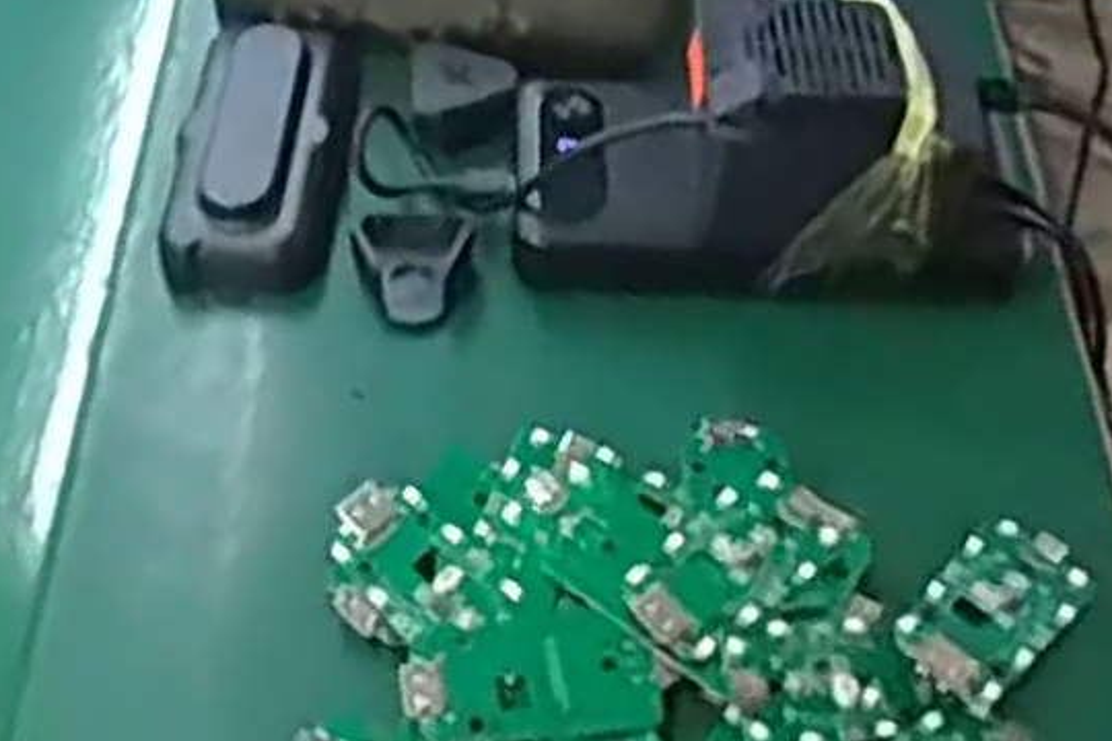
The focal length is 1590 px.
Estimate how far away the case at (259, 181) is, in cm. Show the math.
Opposite edges: (294, 26), (233, 305)
True span ≈ 9.3 cm
Span in the image = sqrt((294 - 233)^2 + (305 - 26)^2) = 286 px
Depth = focal length * true span / span in the image = 1590 * 9.3 / 286 = 51.7 cm
